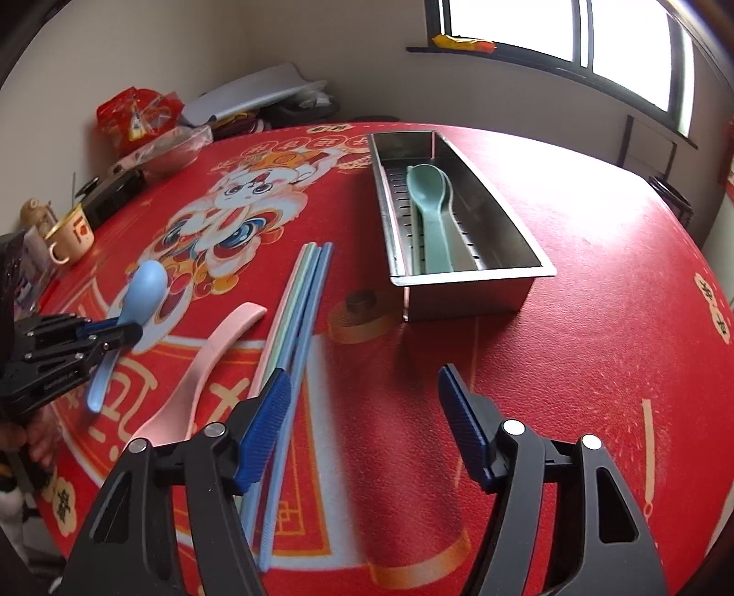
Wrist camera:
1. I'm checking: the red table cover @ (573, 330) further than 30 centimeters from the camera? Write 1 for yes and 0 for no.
0
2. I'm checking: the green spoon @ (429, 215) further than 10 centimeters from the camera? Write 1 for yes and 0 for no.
1
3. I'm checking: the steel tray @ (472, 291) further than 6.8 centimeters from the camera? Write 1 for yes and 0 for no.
1
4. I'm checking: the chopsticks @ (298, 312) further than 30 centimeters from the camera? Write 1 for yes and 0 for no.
0
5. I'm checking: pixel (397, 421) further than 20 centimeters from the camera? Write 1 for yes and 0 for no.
0
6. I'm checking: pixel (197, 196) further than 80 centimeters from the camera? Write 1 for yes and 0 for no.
0
